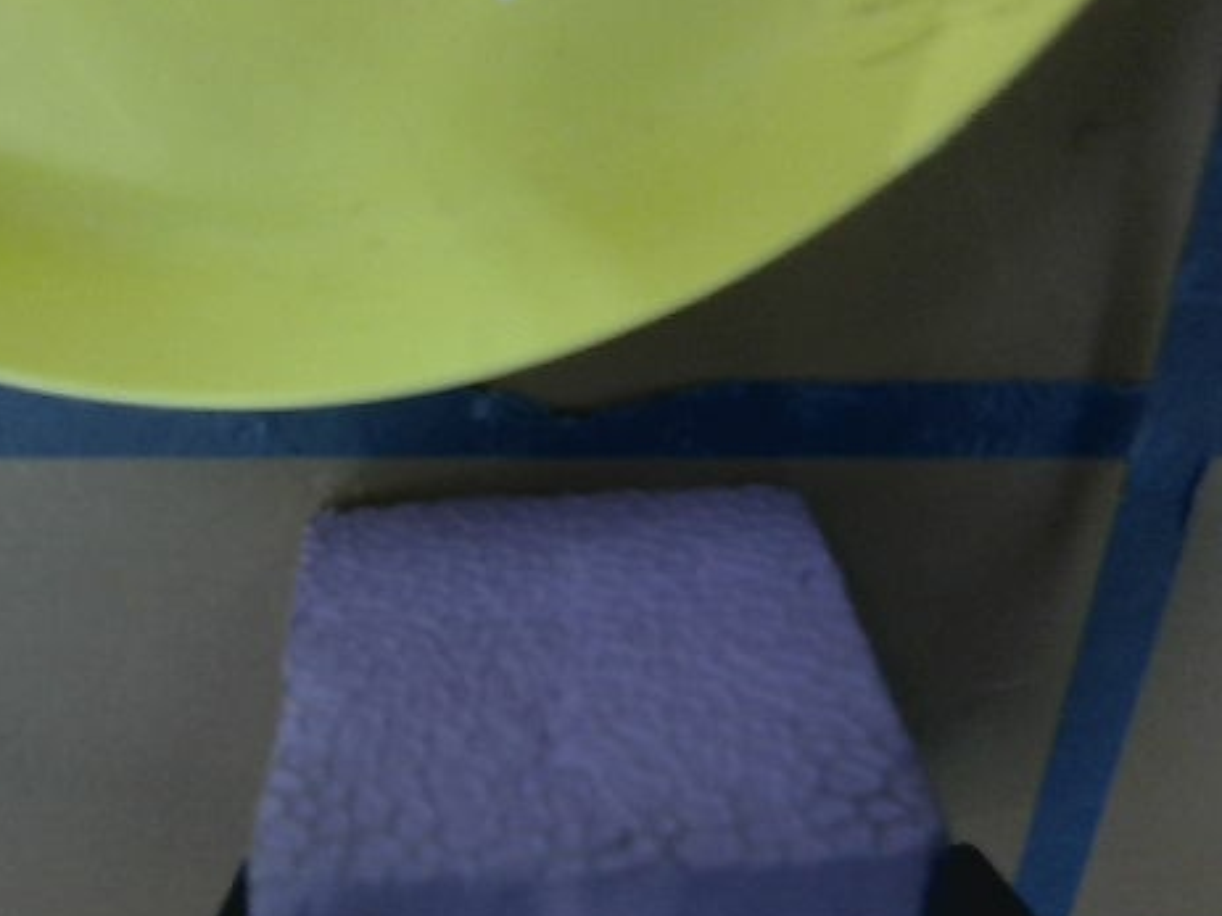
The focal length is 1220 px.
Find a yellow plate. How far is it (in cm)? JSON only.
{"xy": [199, 106], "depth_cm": 12.1}
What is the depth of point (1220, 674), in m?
0.162
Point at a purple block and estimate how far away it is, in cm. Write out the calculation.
Location: (597, 814)
Edge pixels: (270, 782), (925, 782)
Size in the image = 925 - 270 = 655 px
Real size: about 5.5 cm
Distance from the camera = focal length * real size / size in the image = 1220 * 5.5 / 655 = 10.2 cm
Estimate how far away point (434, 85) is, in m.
0.120
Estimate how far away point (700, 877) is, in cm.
9.6
